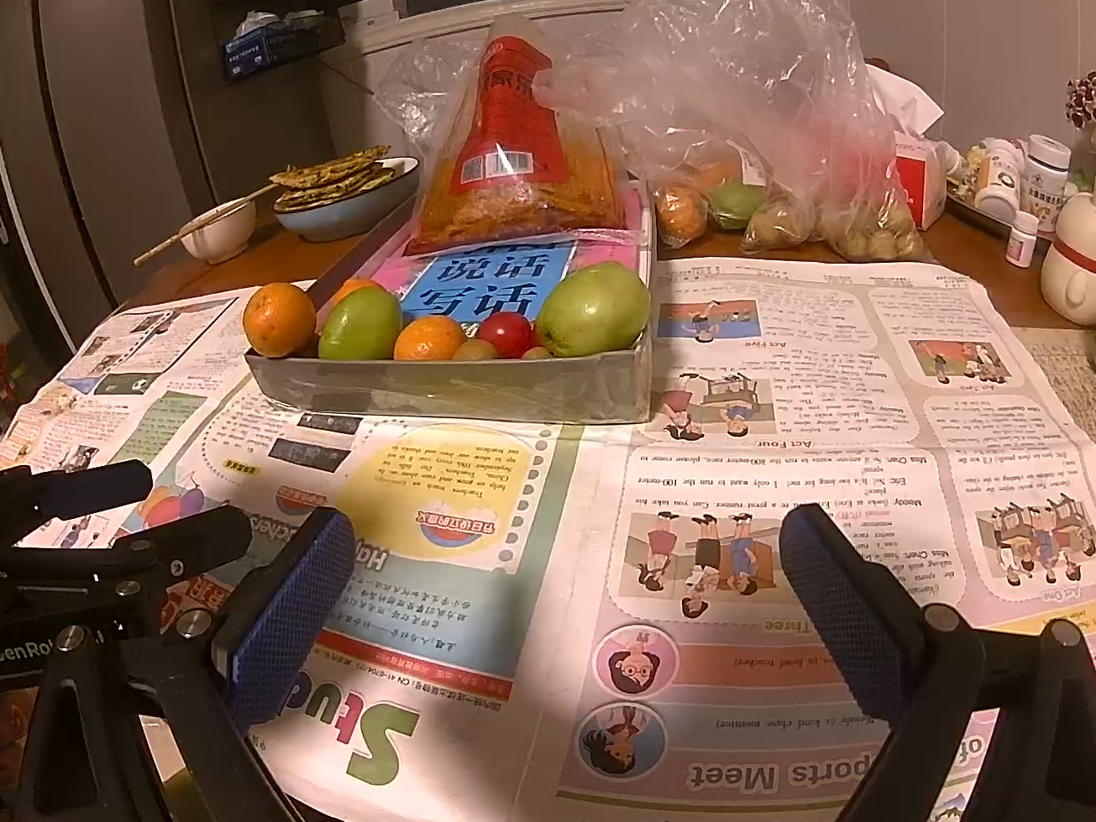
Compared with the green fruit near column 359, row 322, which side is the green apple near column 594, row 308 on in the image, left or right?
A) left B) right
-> B
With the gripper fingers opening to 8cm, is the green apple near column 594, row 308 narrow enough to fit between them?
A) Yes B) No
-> A
